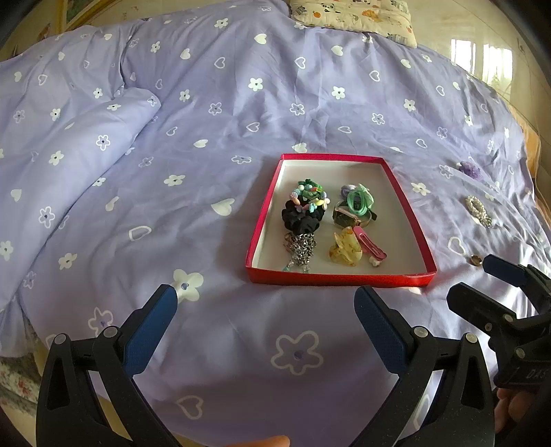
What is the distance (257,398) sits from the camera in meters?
0.129

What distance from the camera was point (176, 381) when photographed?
0.460ft

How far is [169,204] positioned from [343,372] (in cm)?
33.5

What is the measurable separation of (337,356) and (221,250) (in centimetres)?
17.8

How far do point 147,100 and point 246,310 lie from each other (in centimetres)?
69.8

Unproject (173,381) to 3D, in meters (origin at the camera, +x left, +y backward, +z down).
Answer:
(0.082, -0.140, 0.139)

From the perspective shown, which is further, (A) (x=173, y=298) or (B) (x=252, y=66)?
(B) (x=252, y=66)

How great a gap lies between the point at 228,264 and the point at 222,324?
0.250ft

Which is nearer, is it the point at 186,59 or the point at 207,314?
the point at 207,314

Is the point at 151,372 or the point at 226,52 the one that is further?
the point at 226,52

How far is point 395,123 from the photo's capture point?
0.495m

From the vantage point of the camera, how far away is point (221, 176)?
0.385 metres

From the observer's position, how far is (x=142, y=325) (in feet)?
0.226

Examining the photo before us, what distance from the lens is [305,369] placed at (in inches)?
5.48

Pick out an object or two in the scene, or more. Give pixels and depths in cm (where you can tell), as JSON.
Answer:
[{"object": "silver chain", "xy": [301, 249]}, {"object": "purple scrunchie", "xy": [470, 169]}, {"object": "shallow red box", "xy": [408, 220], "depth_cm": 25.1}, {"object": "gold ring", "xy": [476, 260]}, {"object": "watch", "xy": [348, 217], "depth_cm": 26.2}, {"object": "pink clip", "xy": [370, 246], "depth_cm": 23.4}]

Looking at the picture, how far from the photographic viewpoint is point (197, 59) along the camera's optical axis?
18.81 inches

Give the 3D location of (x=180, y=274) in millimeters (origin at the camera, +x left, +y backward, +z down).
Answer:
(94, -220, 54)

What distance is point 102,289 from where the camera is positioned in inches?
8.17
